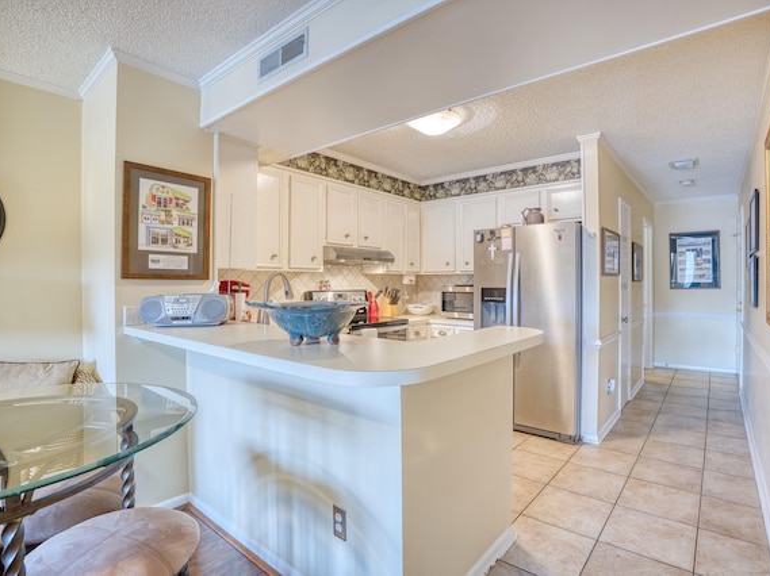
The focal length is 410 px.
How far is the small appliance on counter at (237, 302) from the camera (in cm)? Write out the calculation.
Edges: (234, 279), (234, 320)
Actual span ≈ 25.8 cm
Apparent span = 320 - 279 = 41 px
Distance = focal length × actual span / apparent span = 410 × 25.8 / 41 = 258.0 cm
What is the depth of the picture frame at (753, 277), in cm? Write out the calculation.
Edges: (754, 254), (753, 307)
Actual span ≈ 37.3 cm
Apparent span = √((754 - 753)² + (307 - 254)²) = 53 px
Distance = focal length × actual span / apparent span = 410 × 37.3 / 53 = 288.5 cm
